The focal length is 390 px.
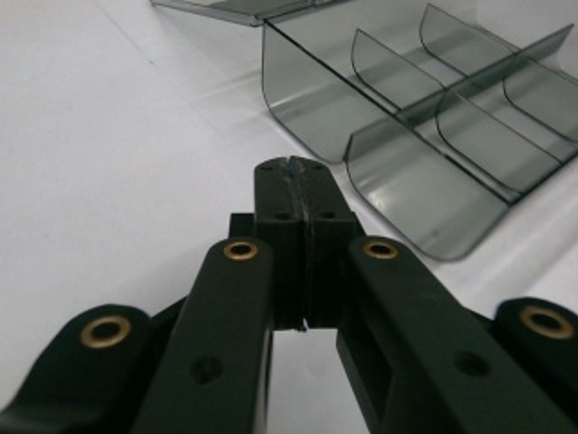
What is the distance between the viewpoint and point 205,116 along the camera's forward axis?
0.192m

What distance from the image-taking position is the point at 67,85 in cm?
19.5

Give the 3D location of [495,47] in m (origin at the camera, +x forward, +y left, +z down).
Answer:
(0.260, -0.134, -0.110)

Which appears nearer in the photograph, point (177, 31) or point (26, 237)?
point (26, 237)

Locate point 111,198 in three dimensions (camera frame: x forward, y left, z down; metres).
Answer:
(0.157, 0.073, -0.008)

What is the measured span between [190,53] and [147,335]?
20.1cm

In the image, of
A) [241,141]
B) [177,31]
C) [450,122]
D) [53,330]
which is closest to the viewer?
[53,330]

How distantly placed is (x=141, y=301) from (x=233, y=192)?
2.29 inches

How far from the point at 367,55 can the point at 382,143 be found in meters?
0.087

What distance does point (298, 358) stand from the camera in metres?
0.128

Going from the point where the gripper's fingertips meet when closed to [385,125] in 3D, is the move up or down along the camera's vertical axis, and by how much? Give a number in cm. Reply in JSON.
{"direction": "up", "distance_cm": 2.8}

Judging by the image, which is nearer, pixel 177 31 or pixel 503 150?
pixel 503 150

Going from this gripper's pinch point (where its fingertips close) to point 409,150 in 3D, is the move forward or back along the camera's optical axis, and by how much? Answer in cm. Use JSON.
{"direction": "forward", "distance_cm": 3.0}

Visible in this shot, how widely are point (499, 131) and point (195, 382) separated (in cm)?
21.2

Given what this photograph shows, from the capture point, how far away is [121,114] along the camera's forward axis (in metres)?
0.186

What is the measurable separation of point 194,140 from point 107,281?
77 mm

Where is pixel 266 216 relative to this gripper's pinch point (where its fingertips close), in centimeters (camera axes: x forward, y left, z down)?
(-2.3, 0.4, 0.4)

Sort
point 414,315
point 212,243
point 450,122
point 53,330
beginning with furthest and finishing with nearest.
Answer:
point 450,122 > point 212,243 > point 53,330 > point 414,315

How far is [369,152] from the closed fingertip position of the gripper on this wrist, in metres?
0.060

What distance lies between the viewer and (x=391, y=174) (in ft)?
0.505

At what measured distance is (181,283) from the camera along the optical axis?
13.8cm

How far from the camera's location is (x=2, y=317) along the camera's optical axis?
12.3 cm

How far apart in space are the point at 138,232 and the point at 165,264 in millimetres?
19

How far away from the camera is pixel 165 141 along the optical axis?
17.8 centimetres

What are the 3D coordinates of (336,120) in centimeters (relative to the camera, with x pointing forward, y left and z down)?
(15.9, -1.9, -3.9)

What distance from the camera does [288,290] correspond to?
86 mm

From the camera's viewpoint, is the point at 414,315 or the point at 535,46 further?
the point at 535,46
